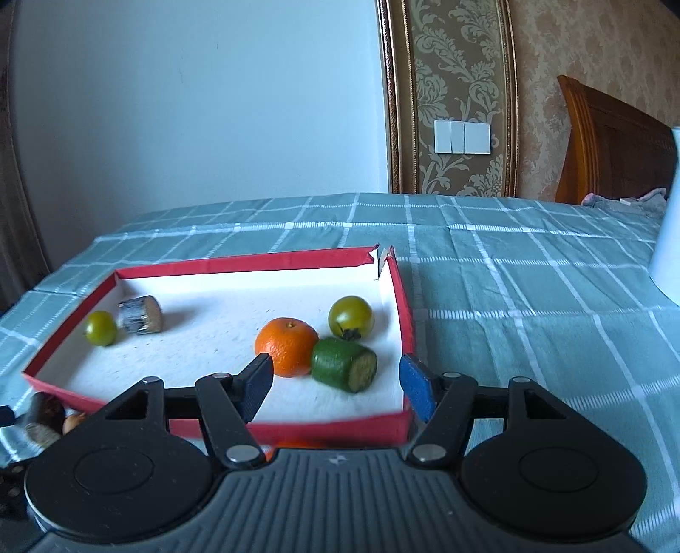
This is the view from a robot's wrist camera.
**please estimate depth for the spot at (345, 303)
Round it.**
23 centimeters

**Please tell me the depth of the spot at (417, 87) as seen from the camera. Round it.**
66 centimeters

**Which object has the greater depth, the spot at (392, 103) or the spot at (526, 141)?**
the spot at (526, 141)

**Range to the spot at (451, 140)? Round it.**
73 centimeters

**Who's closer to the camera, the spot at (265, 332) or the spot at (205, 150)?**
the spot at (265, 332)

